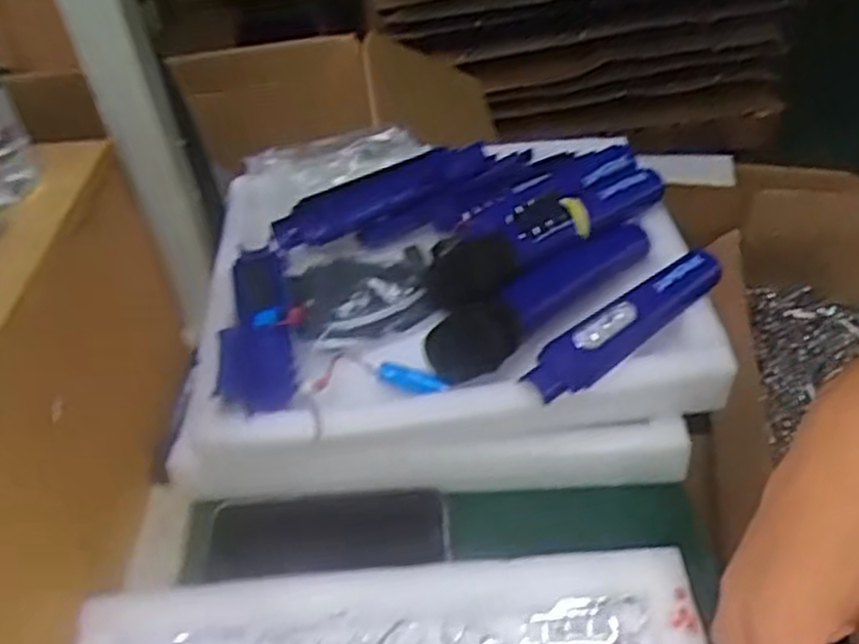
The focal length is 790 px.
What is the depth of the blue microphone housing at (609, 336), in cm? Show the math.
Edges: (534, 387), (720, 264)
Actual size ≈ 14.7 cm
Apparent size = sqrt((720 - 534)^2 + (387 - 264)^2) = 223 px
Depth = focal length * actual size / apparent size = 790 * 14.7 / 223 = 52.1 cm
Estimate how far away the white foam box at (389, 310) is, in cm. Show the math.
Edges: (191, 375), (733, 360)
Actual size ≈ 42.4 cm
Apparent size = sqrt((733 - 191)^2 + (375 - 360)^2) = 542 px
Depth = focal length * actual size / apparent size = 790 * 42.4 / 542 = 61.8 cm
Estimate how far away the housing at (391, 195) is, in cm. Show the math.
Edges: (273, 237), (485, 155)
Actual size ≈ 18.5 cm
Apparent size = sqrt((485 - 273)^2 + (237 - 155)^2) = 227 px
Depth = focal length * actual size / apparent size = 790 * 18.5 / 227 = 64.4 cm
